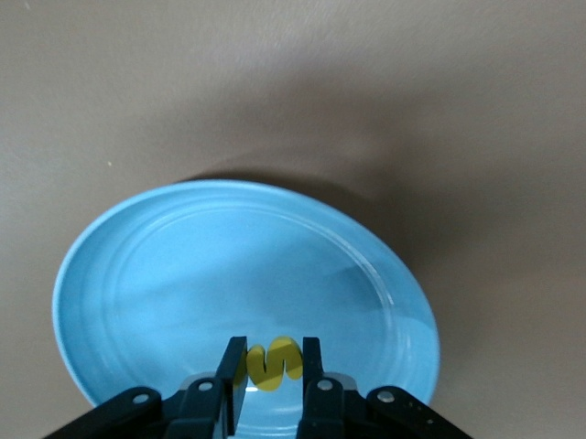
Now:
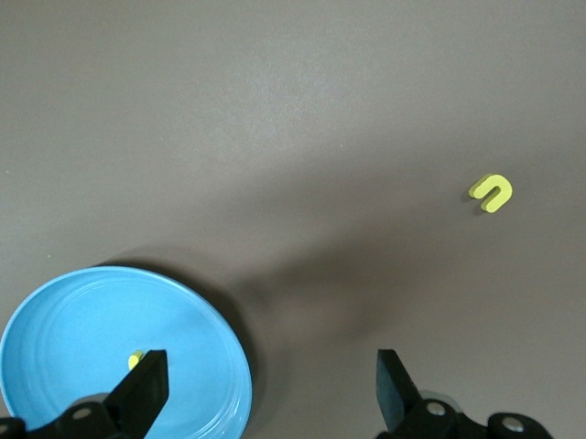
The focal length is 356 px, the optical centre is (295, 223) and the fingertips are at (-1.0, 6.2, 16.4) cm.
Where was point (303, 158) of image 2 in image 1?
out of view
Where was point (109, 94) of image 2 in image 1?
out of view
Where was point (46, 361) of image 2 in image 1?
[119, 313]
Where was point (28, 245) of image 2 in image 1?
[76, 145]
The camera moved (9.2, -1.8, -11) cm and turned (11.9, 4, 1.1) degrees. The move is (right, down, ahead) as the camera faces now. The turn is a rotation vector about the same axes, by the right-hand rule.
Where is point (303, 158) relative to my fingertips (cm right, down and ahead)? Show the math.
Match in image 1: out of view, so can't triangulate
Depth by eye ≈ 25.8 cm
Right of the camera = (x − centre x) × depth ÷ focal length = (303 − 295) × 25.8 ÷ 356 = 0.6 cm
Down from the camera = (y − centre y) × depth ÷ focal length = (158 − 223) × 25.8 ÷ 356 = -4.7 cm
Offset = (right, down, depth) − fingertips = (0.6, -4.7, 25.8) − (-1.0, 6.2, 16.4) = (1.6, -10.9, 9.4) cm
Between the fingers? no
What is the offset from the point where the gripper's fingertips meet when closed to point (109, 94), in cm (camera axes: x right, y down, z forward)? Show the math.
Match in image 1: out of view, so can't triangulate
Depth by eye ≈ 25.2 cm
Right of the camera ≈ -13.3 cm
Down from the camera ≈ -9.2 cm
Offset = (right, down, depth) − fingertips = (-13.3, -9.2, 25.2) − (-1.0, 6.2, 16.4) = (-12.3, -15.4, 8.8) cm
Between the fingers? no
